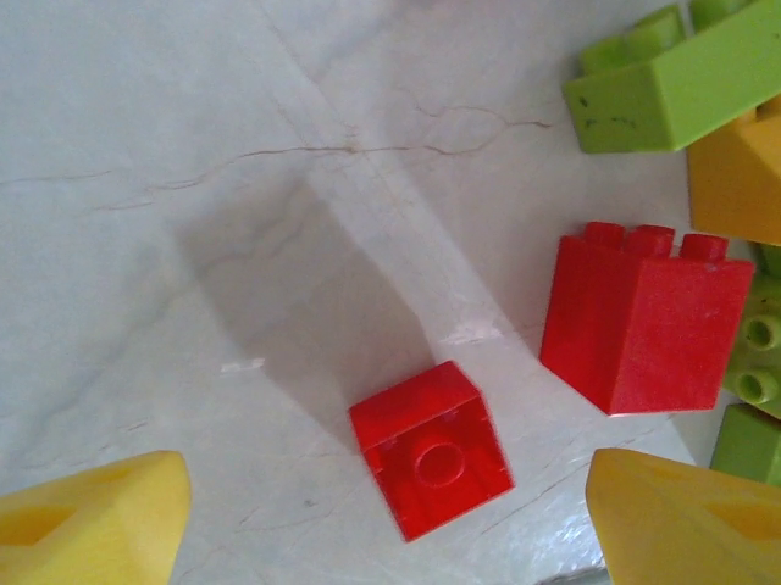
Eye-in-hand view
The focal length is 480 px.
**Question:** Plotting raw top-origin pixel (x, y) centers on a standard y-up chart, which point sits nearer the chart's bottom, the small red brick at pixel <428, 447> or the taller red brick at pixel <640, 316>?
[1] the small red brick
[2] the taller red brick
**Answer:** 2

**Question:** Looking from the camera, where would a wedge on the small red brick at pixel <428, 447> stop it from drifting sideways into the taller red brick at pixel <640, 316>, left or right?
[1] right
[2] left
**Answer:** 1

